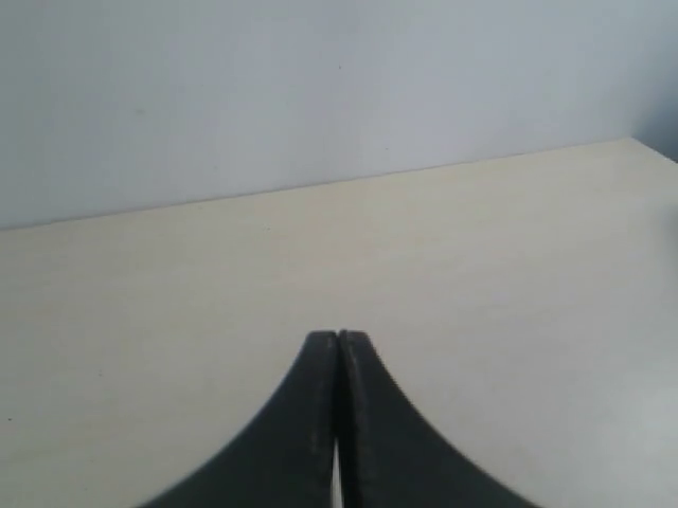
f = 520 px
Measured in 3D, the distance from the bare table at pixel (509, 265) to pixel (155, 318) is 0.41 meters.
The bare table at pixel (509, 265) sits 0.63 meters from the camera.
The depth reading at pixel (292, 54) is 0.59 meters.
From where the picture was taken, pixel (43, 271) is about 0.54 meters away.
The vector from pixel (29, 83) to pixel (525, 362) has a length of 0.55 meters.
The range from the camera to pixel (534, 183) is 0.80 meters.
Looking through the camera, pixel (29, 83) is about 0.50 meters away.
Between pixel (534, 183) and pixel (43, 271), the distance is 0.67 meters.
